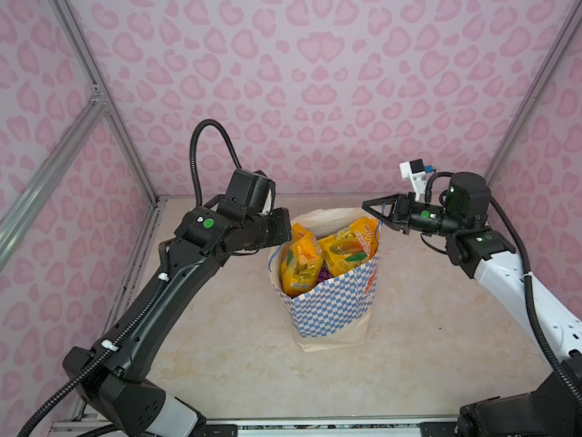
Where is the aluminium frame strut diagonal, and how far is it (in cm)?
(50, 161), 75.0 cm
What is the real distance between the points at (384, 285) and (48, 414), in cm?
83.0
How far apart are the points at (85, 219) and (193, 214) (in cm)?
57.6
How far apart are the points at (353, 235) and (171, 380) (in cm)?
56.9
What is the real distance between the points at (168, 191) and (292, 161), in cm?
47.1
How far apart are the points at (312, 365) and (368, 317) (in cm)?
18.4
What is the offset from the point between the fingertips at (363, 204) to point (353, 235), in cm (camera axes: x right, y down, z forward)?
0.1, 6.7, 14.1
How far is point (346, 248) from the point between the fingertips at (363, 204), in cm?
15.8
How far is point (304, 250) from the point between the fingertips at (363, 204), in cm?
16.0
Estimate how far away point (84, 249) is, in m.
0.894
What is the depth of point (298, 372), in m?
0.846
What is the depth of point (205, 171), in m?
1.175
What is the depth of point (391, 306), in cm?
96.5
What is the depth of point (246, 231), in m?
0.522
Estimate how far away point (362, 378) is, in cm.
84.1
